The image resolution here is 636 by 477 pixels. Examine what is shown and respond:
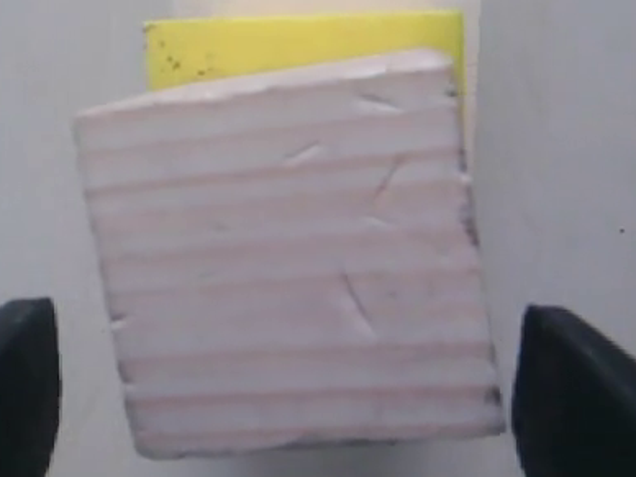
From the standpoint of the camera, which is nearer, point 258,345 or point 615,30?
point 258,345

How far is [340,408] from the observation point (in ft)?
0.348

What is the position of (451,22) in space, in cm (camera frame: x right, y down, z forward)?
(2.4, -3.9, 14.3)

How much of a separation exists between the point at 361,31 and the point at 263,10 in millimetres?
66

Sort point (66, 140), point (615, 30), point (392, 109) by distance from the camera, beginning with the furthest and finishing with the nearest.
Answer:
1. point (66, 140)
2. point (615, 30)
3. point (392, 109)

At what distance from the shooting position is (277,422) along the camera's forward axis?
0.107 metres

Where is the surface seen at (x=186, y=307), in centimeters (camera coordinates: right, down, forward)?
(-1.7, 0.9, 10.6)

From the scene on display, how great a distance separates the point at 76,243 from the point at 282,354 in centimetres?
22.4

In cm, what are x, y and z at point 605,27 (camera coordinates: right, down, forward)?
(9.8, -7.2, 27.3)

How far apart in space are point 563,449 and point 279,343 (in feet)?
0.125

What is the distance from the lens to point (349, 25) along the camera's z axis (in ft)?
0.474

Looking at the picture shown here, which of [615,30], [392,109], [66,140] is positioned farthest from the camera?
[66,140]

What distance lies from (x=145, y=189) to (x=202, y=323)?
0.062 ft

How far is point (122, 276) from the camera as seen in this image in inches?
4.17

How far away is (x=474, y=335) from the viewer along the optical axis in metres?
0.102

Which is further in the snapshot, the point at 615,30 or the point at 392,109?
the point at 615,30

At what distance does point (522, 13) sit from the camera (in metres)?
0.275

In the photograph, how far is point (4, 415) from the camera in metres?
0.101

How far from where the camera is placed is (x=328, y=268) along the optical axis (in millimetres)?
103

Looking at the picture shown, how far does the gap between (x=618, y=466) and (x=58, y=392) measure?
0.252ft

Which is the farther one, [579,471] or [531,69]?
[531,69]

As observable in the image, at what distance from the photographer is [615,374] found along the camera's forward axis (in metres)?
0.100

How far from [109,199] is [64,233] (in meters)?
0.219
